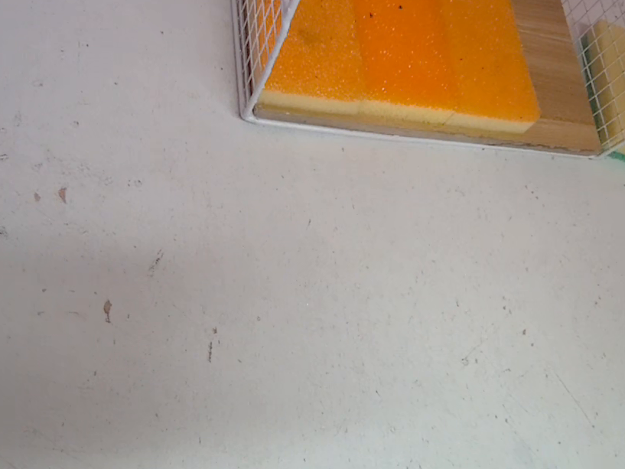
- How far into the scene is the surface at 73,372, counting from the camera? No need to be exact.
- 0.24 meters.
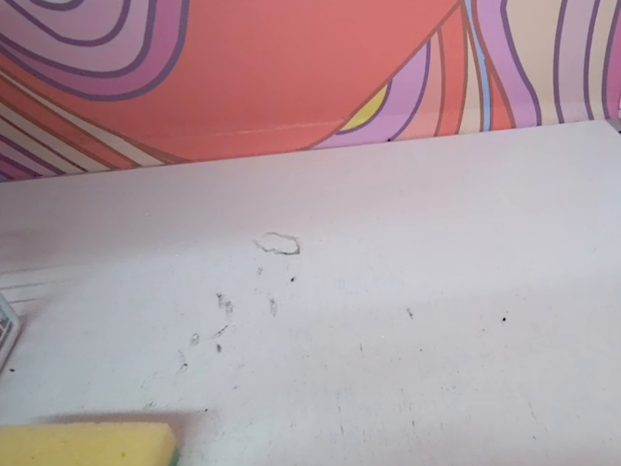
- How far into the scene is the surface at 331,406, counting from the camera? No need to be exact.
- 0.21 meters.
